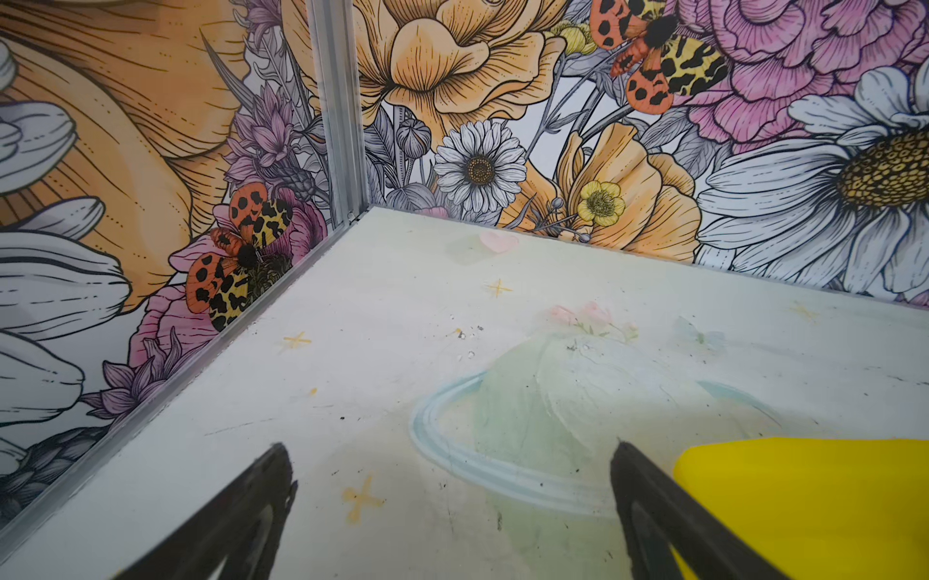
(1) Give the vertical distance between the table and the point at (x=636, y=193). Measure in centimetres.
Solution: Its height is 6.0 centimeters.
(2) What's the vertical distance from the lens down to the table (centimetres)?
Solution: The camera is at 20.8 centimeters.
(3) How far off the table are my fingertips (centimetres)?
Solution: The tips are 11.1 centimeters up.
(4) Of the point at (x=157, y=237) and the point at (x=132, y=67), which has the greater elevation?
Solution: It's the point at (x=132, y=67).
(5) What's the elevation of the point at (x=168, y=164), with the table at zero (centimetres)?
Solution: Its height is 11.1 centimeters.
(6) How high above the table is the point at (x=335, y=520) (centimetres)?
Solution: Its height is 0.0 centimeters.
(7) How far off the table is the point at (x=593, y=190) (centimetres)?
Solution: Its height is 5.6 centimeters.
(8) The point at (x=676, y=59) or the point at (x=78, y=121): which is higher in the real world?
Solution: It's the point at (x=676, y=59).
